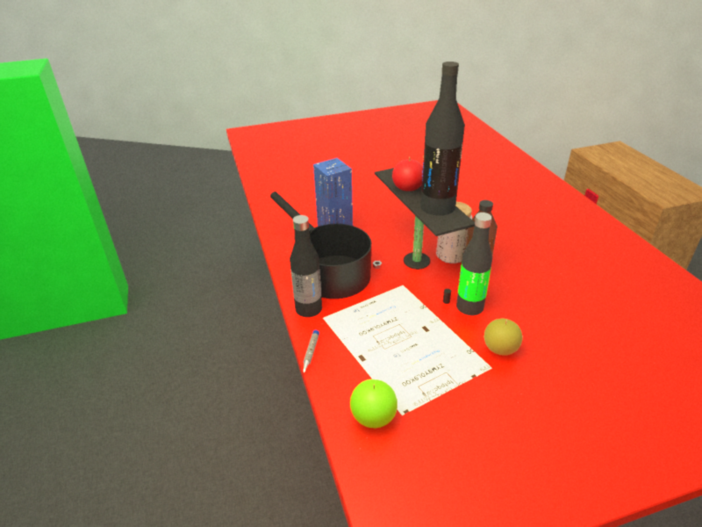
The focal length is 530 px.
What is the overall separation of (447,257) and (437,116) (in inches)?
15.15

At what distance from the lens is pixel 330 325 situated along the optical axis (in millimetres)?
1124

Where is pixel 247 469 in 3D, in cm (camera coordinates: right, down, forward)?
(-35.6, 70.4, 180.9)

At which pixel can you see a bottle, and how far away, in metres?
(476, 269), 1.065 metres

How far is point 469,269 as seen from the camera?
1.072 metres

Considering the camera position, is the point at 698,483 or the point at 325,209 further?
the point at 325,209

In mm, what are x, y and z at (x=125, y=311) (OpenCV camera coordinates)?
(-1046, 221, 2449)

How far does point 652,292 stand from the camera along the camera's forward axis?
46.70 inches

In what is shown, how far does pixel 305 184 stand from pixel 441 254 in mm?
544

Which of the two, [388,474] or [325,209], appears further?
[325,209]

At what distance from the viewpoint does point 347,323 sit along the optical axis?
3.697ft

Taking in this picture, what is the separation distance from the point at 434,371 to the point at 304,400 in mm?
1126

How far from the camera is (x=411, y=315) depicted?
1142 millimetres

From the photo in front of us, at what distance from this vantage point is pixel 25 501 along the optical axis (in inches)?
68.20

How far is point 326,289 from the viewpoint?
117.7 cm

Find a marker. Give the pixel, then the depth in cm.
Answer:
(311, 349), 105.0 cm

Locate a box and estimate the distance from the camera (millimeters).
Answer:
[333,192], 1264 millimeters

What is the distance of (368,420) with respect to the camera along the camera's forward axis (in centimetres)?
87.7

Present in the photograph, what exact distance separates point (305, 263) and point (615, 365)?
0.633m

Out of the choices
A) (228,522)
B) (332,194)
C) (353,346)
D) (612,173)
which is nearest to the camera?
(353,346)
